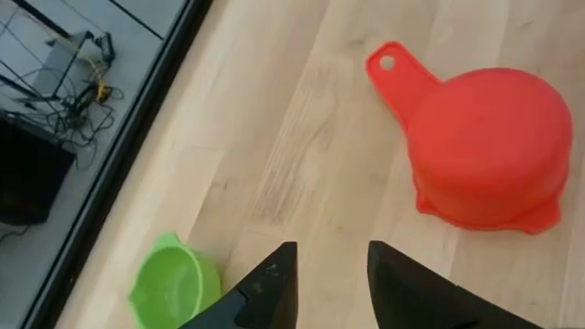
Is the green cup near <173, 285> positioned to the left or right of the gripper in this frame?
For the green cup near <173, 285>, it's left.
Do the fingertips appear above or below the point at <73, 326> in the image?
The fingertips appear above the point at <73, 326> in the image.
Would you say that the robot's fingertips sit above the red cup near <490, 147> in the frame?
No.
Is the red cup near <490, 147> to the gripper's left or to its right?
Looks like right.
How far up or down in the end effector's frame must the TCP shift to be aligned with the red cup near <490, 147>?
The up/down move of the end effector in its own frame that lines it up with the red cup near <490, 147> is 25 millimetres up.
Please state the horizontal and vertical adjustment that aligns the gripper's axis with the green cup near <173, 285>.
The gripper should go 96 millimetres to the left and 79 millimetres down.
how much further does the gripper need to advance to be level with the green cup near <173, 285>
Close to 104 millimetres.
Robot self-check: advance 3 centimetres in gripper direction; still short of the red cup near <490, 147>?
yes
